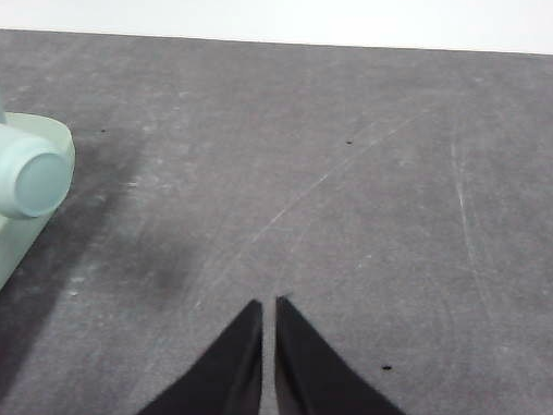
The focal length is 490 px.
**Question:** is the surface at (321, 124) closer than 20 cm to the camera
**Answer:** Nope.

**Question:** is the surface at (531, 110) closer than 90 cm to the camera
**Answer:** Yep.

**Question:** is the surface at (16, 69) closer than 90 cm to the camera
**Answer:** Yep.

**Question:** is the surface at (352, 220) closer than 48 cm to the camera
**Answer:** Yep.

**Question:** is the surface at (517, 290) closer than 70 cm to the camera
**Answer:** Yep.

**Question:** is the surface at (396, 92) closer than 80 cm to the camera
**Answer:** Yep.

